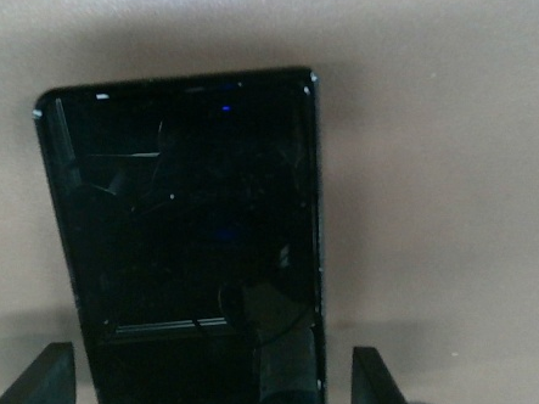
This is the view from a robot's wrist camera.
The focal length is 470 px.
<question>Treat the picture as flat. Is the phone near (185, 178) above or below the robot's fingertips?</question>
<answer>above</answer>
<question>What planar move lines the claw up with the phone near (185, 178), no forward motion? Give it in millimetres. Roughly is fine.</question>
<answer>left 5 millimetres, up 66 millimetres</answer>
